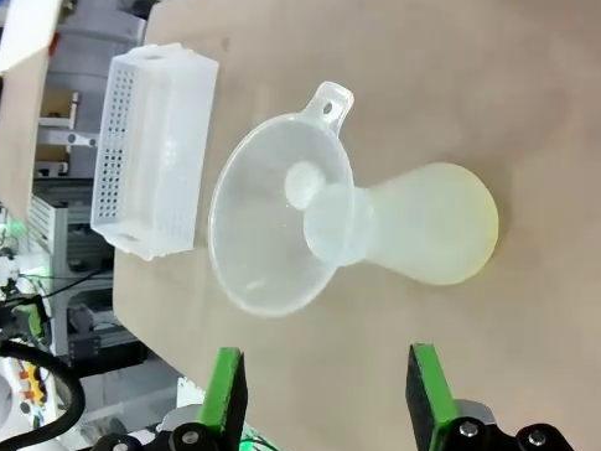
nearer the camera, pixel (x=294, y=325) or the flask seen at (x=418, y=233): The flask seen at (x=418, y=233)
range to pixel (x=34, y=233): 1.614 m
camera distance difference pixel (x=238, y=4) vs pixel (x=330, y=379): 0.097 m
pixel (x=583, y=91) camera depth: 0.296 m
